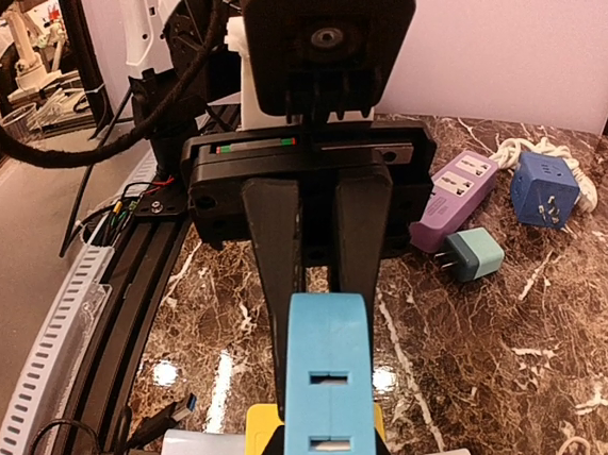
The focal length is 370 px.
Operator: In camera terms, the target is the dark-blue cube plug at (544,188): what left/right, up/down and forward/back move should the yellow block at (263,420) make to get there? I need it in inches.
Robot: 9.8 to the right; 5.4 up; 7.2 forward
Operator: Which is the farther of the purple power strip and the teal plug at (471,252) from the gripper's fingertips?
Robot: purple power strip
